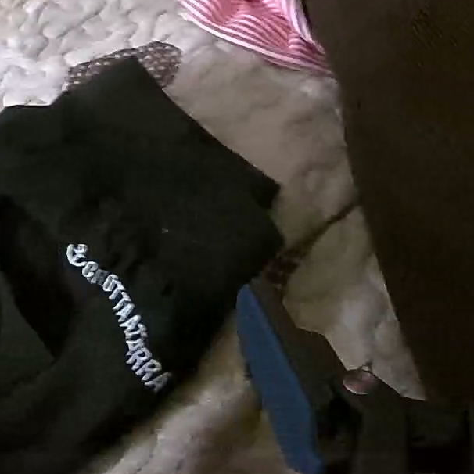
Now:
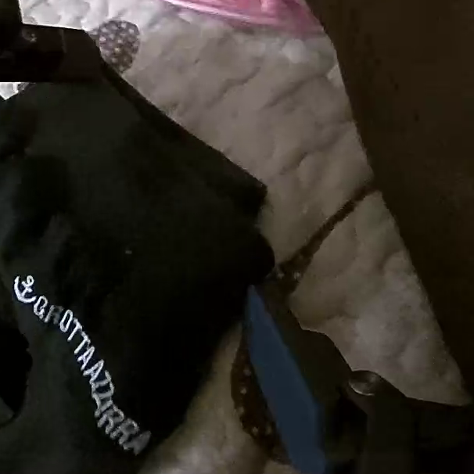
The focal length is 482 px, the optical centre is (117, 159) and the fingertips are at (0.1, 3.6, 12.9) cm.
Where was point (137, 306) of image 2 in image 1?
[170, 275]
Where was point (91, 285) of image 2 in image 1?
[133, 255]
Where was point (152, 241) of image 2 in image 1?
[185, 226]
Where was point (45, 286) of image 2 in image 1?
[95, 254]
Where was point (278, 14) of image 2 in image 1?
[301, 56]
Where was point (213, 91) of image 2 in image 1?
[242, 111]
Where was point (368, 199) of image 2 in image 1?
[355, 211]
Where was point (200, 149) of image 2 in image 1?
[227, 157]
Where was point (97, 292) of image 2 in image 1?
[137, 262]
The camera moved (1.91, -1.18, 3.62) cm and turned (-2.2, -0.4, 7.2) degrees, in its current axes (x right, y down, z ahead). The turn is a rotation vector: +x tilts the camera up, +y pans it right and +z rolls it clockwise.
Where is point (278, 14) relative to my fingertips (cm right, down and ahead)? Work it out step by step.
In image 1: (301, 56)
Lens distortion: too large to triangulate
Estimated depth ≈ 18.5 cm
Right of the camera ≈ 6.7 cm
Down from the camera ≈ -6.0 cm
Offset = (right, down, depth) − fingertips = (6.7, -6.0, 18.5) − (0.1, 3.6, 12.9) = (6.6, -9.6, 5.6) cm
If I closed now, would that point be between the fingertips? no
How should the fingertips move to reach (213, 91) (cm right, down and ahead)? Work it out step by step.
In image 1: (242, 111)
Lens distortion: small
With the camera's turn undone = (242, 111) rotated by (2.2, 0.4, -7.2) degrees = (238, 77)
Disparity in x = 238 − 213 = 25 px
Pixels from centre = 238 − 117 = 121 px
Depth = (focal length × move right − pixels from centre × move ahead) / disparity = (482 × 1.91 − 121 × 3.62) / 25 = (920.62 − 438.02) / 25 = 482.6 / 25 = 19.3 cm
Right of the camera = (x − centre x) × depth / focal length = (213 − 117) × 19.3 / 482 = 3.8 cm
Down from the camera = (y − centre y) × depth / focal length = (91 − 159) × 19.3 / 482 = -2.7 cm
Offset = (right, down, depth) − fingertips = (3.8, -2.7, 19.3) − (0.1, 3.6, 12.9) = (3.7, -6.3, 6.4) cm
If I closed now, would that point be between the fingertips? no
